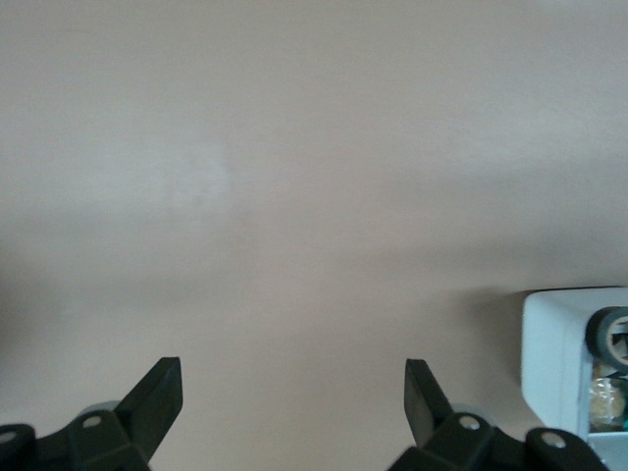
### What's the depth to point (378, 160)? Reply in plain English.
From where the picture was taken, point (378, 160) is about 429 millimeters away.

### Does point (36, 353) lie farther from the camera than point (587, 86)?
Yes

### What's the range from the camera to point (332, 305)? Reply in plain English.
Seen from the camera, point (332, 305) lies at a depth of 457 millimeters.

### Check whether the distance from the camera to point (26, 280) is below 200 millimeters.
No

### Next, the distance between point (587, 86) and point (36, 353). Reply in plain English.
A string stretched from point (587, 86) to point (36, 353) would measure 726 millimeters.

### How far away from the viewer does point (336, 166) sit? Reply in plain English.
From where the picture was taken, point (336, 166) is about 432 millimeters away.

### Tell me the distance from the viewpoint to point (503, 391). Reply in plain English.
The estimated depth of point (503, 391) from the camera is 466 millimeters.

